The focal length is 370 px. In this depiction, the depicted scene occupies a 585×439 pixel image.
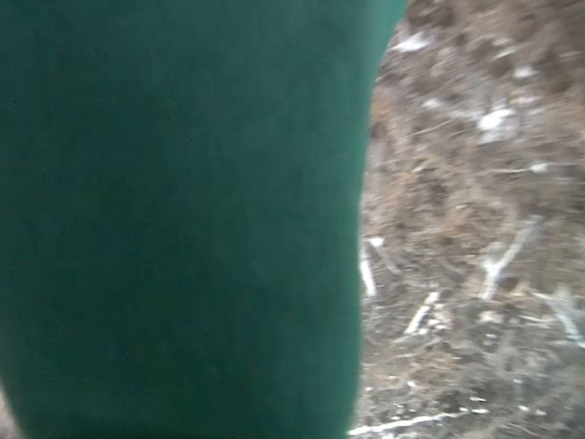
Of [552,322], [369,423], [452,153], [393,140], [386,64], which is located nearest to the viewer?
[386,64]

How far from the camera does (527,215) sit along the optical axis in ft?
1.127

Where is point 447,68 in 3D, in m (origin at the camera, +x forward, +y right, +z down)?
(0.261, 0.096, -0.092)

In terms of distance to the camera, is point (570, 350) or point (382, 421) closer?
point (382, 421)

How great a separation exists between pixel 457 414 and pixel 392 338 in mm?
128

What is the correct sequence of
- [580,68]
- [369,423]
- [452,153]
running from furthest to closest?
1. [369,423]
2. [580,68]
3. [452,153]

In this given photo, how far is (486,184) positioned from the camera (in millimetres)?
312

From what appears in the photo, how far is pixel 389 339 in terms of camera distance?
326 mm

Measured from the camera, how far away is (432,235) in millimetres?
306

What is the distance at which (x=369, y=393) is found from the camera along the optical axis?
0.338 meters

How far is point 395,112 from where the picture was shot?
0.835 feet

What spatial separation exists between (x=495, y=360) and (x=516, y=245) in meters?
0.108

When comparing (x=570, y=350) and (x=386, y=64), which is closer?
(x=386, y=64)

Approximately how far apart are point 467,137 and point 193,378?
0.805ft

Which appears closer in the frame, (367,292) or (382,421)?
(367,292)

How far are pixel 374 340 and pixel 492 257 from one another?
115mm

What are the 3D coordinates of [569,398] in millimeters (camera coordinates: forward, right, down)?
(471, 272, 168)

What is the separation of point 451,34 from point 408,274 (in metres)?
0.159

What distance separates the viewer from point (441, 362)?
1.192ft

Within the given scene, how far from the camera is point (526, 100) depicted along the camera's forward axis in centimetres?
30.0

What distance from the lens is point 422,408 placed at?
375 mm

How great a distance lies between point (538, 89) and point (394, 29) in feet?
0.440

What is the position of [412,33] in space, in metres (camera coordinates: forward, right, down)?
(0.240, 0.070, -0.107)
